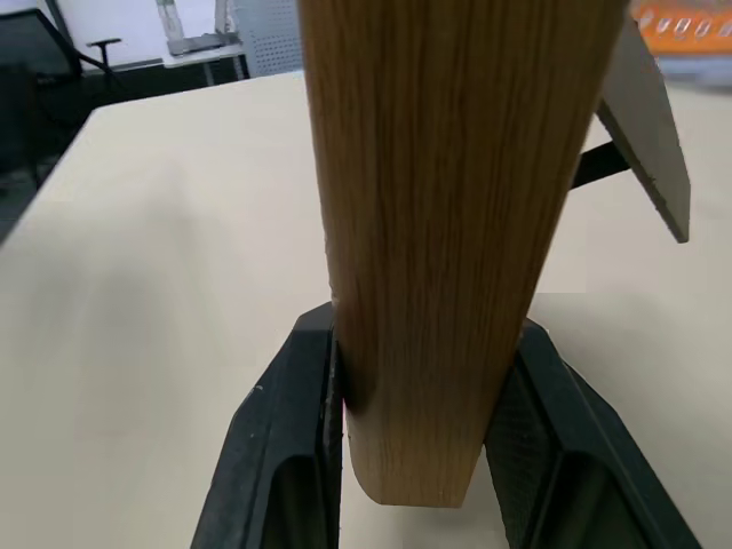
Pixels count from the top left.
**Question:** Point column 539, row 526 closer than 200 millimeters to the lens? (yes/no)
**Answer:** yes

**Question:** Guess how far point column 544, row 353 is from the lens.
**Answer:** 6.9 centimeters

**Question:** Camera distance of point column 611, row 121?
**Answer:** 6.8 centimeters

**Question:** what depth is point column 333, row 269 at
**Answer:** 6.0 centimeters

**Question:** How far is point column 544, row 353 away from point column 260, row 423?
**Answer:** 4.3 centimeters

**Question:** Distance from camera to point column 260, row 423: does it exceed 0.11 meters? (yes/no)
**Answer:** no

